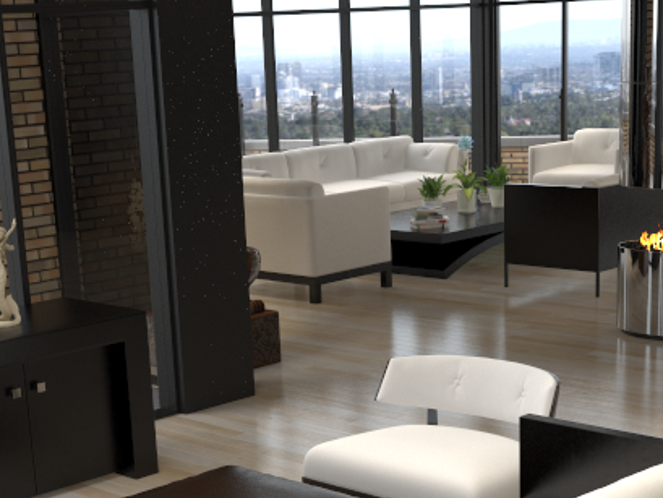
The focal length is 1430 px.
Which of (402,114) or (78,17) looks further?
(402,114)

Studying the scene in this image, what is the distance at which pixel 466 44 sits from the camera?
49.3ft

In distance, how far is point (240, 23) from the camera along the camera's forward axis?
12.8 m

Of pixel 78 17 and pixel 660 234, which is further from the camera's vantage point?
pixel 660 234

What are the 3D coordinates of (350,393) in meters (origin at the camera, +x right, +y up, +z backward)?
(0.10, -0.77, -7.62)

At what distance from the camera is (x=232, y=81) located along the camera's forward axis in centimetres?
740

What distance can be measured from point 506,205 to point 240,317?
345 centimetres

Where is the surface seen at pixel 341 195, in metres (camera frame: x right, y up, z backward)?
(0.07, 0.37, -10.32)

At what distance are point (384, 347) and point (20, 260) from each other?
2.79m

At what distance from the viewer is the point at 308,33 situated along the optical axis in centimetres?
1343

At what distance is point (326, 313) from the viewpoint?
9842 millimetres

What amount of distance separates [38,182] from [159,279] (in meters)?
0.88

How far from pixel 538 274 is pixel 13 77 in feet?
17.8

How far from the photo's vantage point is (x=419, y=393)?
538cm

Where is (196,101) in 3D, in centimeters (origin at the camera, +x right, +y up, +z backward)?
(-67, 72, -724)

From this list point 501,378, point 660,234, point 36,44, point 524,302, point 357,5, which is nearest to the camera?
point 501,378

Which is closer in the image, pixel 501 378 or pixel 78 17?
pixel 501 378

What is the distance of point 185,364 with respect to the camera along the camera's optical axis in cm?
729

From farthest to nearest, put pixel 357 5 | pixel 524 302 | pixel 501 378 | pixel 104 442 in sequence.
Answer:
pixel 357 5 > pixel 524 302 > pixel 104 442 > pixel 501 378

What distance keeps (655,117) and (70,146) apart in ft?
11.3

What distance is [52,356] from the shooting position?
5876 millimetres

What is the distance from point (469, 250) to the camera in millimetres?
11161

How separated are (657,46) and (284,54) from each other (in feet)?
17.8
